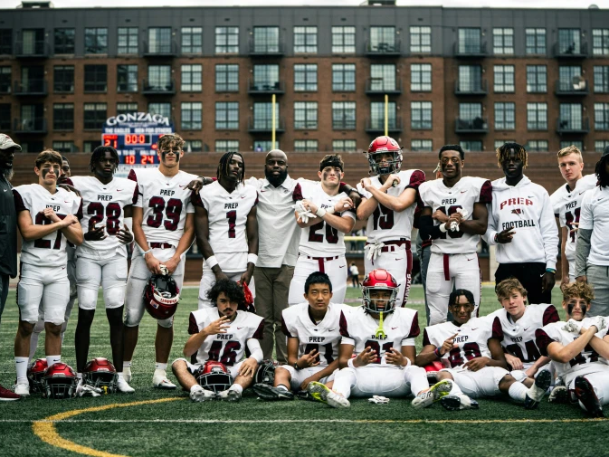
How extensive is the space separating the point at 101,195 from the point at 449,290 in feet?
12.2

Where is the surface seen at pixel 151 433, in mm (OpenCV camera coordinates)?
(-1108, 1483, 5651)

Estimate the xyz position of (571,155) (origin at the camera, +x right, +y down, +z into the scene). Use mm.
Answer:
(3121, -857, 9038)

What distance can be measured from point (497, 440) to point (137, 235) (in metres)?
4.39

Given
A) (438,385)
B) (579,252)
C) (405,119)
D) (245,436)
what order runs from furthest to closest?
(405,119) > (579,252) > (438,385) > (245,436)

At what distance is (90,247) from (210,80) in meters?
51.0

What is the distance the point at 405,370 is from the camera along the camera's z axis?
7.02 metres

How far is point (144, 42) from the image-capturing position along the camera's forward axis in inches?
2239

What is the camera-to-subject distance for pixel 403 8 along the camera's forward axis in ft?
185

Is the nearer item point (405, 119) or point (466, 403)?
point (466, 403)

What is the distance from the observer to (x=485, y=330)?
7384mm

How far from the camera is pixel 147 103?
57.4 metres

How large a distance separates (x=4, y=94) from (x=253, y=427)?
57.9 metres

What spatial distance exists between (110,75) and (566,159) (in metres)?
52.3

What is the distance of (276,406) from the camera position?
263 inches

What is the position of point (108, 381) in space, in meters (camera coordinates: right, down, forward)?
(-1.90, 1.48, 7.57)

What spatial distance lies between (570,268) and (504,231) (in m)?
1.79

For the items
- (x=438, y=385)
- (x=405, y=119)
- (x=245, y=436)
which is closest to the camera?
(x=245, y=436)

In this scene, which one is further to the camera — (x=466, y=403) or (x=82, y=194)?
(x=82, y=194)

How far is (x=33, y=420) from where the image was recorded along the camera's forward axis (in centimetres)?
615

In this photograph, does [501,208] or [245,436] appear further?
[501,208]

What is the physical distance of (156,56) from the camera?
2228 inches

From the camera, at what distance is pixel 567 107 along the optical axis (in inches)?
2307
